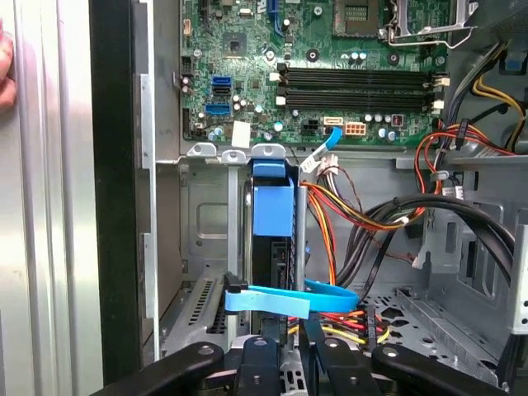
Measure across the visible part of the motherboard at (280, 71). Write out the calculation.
Physical size ≈ 24.6 cm
Edge pixels: (180, 70), (444, 74)
Size in the image = sqrt((444 - 180)^2 + (74 - 70)^2) = 264 px
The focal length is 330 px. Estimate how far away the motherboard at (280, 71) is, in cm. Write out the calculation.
Distance = focal length * physical size / size in the image = 330 * 24.6 / 264 = 30.8 cm
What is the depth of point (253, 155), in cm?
17.1
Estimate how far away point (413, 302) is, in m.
0.324
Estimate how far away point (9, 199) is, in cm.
33.4
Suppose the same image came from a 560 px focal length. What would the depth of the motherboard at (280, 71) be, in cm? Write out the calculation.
Distance = focal length * physical size / size in the image = 560 * 24.6 / 264 = 52.2 cm
